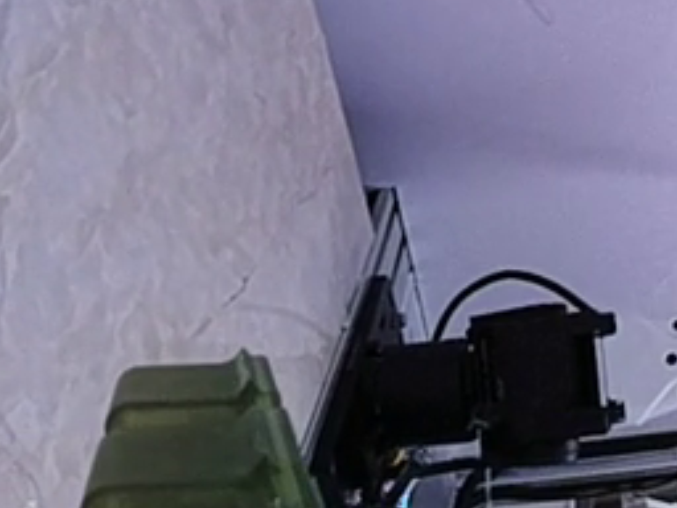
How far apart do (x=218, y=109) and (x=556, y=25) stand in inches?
13.56

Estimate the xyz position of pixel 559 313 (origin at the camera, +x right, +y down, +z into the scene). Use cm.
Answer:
(12.0, 3.2, 49.8)

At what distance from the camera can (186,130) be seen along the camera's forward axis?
370 millimetres

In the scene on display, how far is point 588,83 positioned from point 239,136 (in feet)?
1.145

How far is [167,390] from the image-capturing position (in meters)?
0.110

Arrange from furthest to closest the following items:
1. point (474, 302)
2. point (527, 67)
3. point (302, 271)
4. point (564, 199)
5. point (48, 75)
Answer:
point (474, 302), point (564, 199), point (527, 67), point (302, 271), point (48, 75)

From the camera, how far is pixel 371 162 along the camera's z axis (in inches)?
28.74

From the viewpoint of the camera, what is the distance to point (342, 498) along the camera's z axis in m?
0.479

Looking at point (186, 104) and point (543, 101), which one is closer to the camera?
point (186, 104)

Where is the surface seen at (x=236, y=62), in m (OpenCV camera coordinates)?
(-0.048, -0.092, 0.439)

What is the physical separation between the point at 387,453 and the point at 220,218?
0.713 ft

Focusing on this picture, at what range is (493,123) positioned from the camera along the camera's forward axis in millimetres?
703

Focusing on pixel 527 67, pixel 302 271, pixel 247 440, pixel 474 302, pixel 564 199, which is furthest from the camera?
pixel 474 302

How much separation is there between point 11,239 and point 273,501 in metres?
0.181

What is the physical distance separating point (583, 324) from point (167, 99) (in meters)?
0.259

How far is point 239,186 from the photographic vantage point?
16.47 inches

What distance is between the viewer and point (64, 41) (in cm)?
28.5

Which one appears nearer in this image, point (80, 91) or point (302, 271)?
point (80, 91)

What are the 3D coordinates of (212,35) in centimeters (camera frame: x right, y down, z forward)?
(-5.6, -9.9, 41.3)

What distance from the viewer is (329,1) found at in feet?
2.193

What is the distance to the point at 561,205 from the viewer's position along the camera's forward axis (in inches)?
28.72

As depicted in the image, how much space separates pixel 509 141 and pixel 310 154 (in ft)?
0.752

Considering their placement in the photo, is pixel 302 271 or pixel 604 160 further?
pixel 604 160
